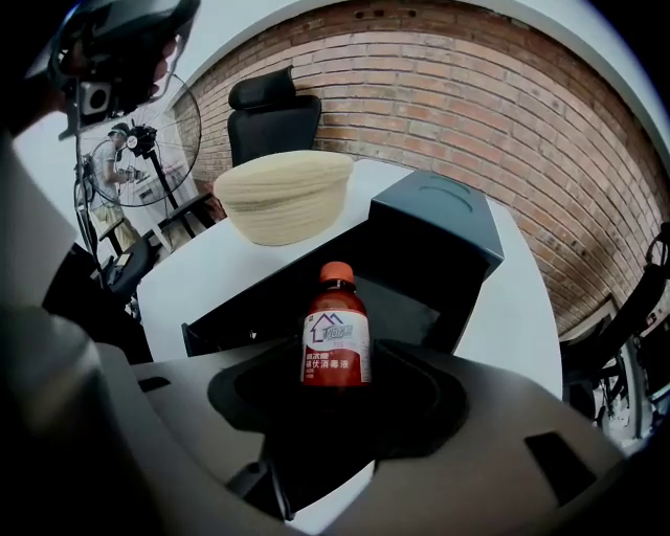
distance from camera to the small bottle near (337, 335) ... 9.2 cm
depth at the surface at (392, 292) ... 16.6 cm
deeper object, the surface at (421, 321) vs the surface at (334, 194) ... the surface at (334, 194)
